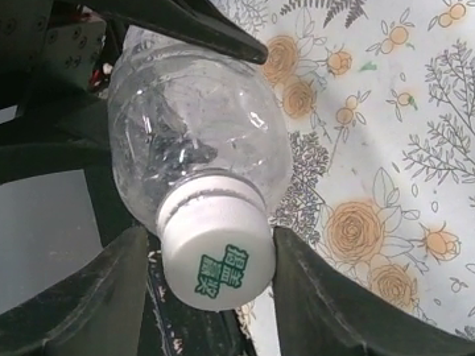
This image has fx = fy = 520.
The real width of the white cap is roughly 2.8cm.
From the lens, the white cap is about 12.7cm away.
